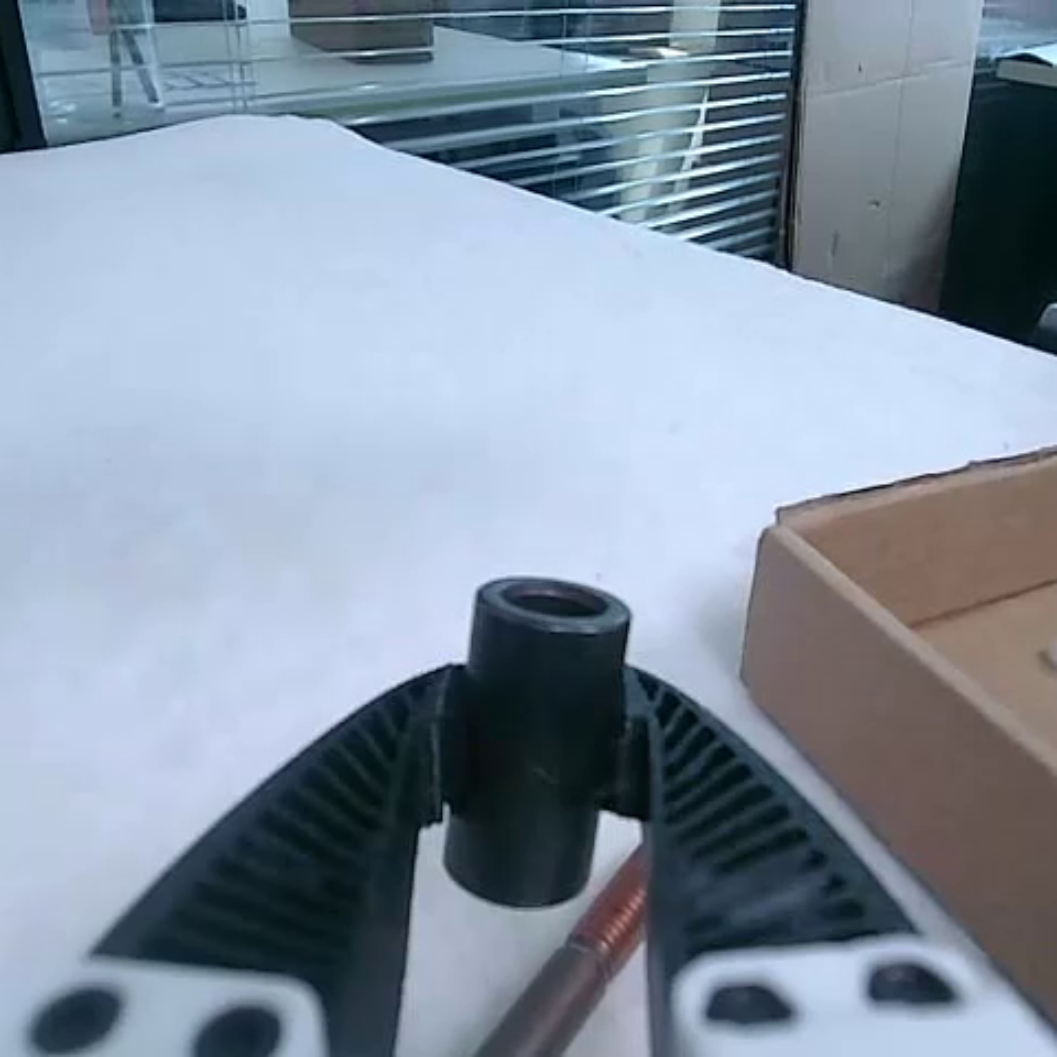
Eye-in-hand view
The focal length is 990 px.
how wide would u say the upright black sleeve @ 542,639 is
Answer in cm. Roughly is fine. Answer: 2 cm
How long is the upright black sleeve @ 542,639 please, in cm? Roughly is fine. Answer: 4 cm
distance camera the upright black sleeve @ 542,639
Answer in cm. Roughly is fine. Answer: 11 cm
Work out how far the bare copper bolt @ 586,959 is from the camera's viewpoint. Answer in cm. Roughly is fine. Answer: 15 cm
